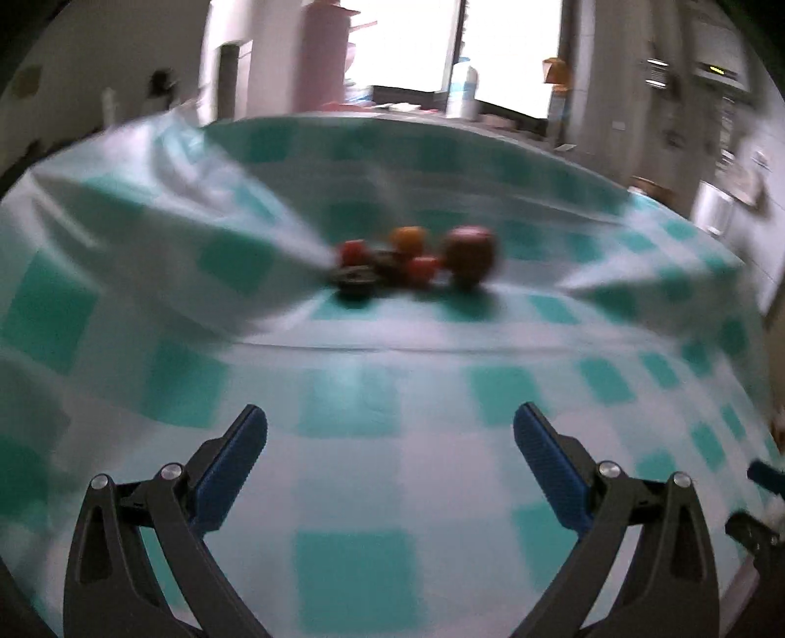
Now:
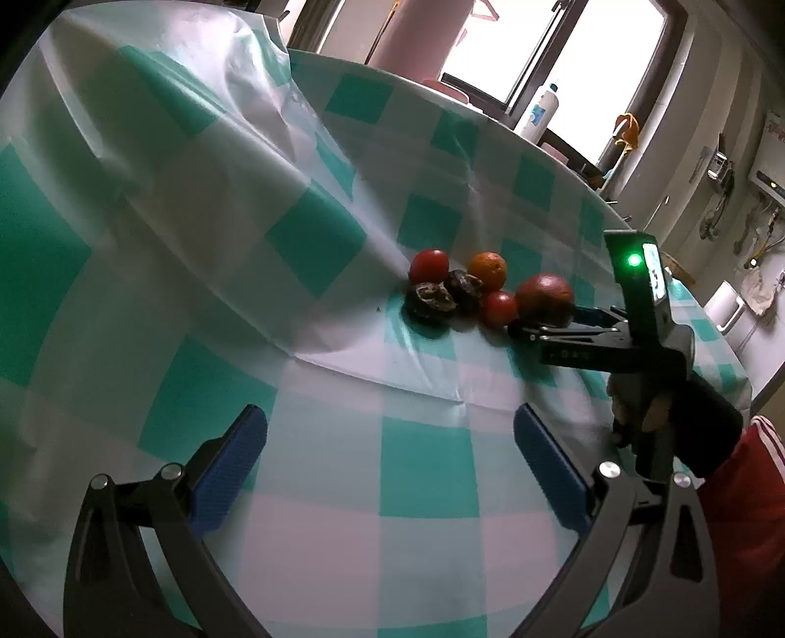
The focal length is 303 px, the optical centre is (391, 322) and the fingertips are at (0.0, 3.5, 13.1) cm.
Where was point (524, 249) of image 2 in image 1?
[447, 213]
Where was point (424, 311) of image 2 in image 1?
[350, 288]
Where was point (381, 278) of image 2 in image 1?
[308, 274]
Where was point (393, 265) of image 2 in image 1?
[316, 262]
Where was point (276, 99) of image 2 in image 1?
[195, 172]
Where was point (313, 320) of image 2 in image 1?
[255, 314]
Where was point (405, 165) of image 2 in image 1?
[318, 182]
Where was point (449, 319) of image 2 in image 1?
[375, 288]
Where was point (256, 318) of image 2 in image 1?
[209, 320]
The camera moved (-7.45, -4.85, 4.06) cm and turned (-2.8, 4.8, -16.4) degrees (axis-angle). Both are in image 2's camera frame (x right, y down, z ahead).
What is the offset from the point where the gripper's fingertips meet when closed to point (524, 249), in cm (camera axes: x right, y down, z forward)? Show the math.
Same point in image 1: (447, 213)
Lens distortion: too large to triangulate
Depth ≈ 31.3 cm
Right of the camera ≈ 15.1 cm
Down from the camera ≈ -8.2 cm
From the fingertips = (right, down, depth) - fingertips = (15.1, -8.2, 31.3) - (0.0, 3.5, 13.1) = (15.1, -11.7, 18.2) cm
Would closing now pinch that exact spot? no
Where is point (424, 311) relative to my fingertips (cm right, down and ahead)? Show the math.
Same point in image 1: (350, 288)
Lens distortion: small
Corrected for the turn = (350, 288) rotated by (2.8, -4.8, 16.4) degrees = (337, 258)
Disparity in x = 337 - 424 = -87 px
Pixels from centre = 337 - 391 = -54 px
Depth = (focal length · move right - pixels from centre · move ahead) / disparity = (303 · (-7.45) - (-54) · 4.06) / (-87) = (-2257.35 - (-219.24)) / (-87) = -2038.11 / (-87) = 23.4 cm
Right of the camera = (x - centre x) · depth / focal length = (424 - 391) · 23.4 / 303 = 2.5 cm
Down from the camera = (y - centre y) · depth / focal length = (311 - 322) · 23.4 / 303 = -0.8 cm
From the fingertips = (right, down, depth) - fingertips = (2.5, -0.8, 23.4) - (0.0, 3.5, 13.1) = (2.5, -4.3, 10.3) cm
Would closing now pinch that exact spot? no
